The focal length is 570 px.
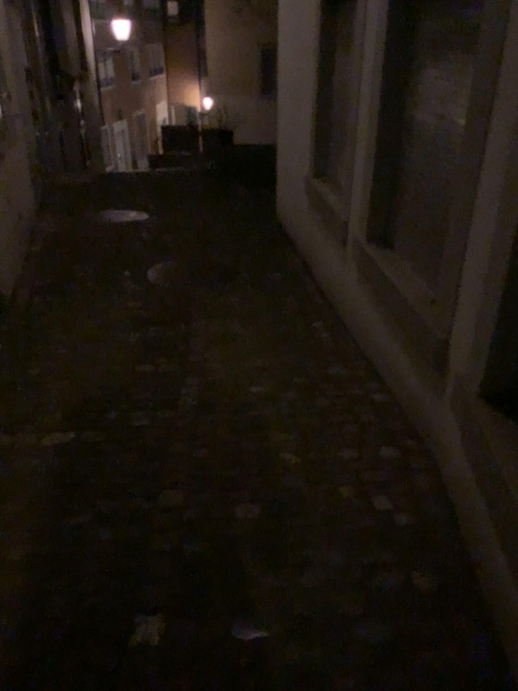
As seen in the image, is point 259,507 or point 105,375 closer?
point 259,507

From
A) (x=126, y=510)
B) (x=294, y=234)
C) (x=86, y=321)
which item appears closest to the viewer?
(x=126, y=510)

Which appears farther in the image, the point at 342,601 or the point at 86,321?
the point at 86,321

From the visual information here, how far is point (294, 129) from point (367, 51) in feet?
5.33

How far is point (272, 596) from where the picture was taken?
63.1 inches

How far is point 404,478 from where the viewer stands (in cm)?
207

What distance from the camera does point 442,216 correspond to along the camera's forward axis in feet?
7.17

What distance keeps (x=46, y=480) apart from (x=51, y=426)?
38 cm

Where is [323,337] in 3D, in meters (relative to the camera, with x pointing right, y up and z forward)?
(0.38, 0.00, 3.27)

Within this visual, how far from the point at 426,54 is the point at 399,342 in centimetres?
119

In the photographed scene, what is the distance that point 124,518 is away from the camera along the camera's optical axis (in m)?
1.90

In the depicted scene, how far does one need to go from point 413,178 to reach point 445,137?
0.36 meters

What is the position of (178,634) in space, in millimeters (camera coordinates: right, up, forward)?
(-211, -784, 1502)

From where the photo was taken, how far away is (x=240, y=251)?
4.96 metres

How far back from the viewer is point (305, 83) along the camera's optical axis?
4.15m

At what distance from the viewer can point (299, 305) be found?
3.74 meters

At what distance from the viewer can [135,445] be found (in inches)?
90.6

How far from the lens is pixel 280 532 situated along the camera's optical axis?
183cm

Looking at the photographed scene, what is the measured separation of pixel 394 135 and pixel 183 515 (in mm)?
1962

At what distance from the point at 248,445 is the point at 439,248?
1.09 m

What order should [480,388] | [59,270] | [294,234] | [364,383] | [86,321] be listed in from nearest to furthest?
1. [480,388]
2. [364,383]
3. [86,321]
4. [59,270]
5. [294,234]

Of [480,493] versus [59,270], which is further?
[59,270]

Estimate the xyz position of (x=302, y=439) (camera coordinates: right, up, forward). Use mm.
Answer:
(181, -416, 2316)
